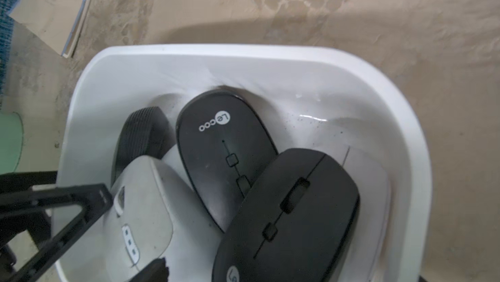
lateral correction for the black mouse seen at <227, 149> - Left.
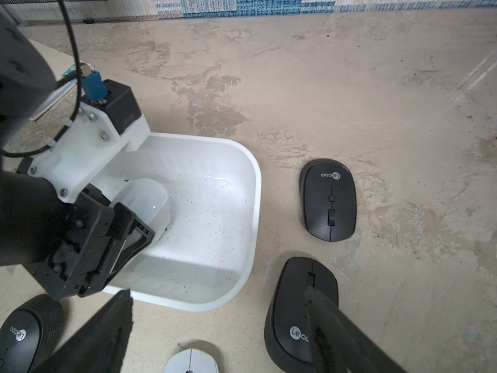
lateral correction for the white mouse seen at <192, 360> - Left.
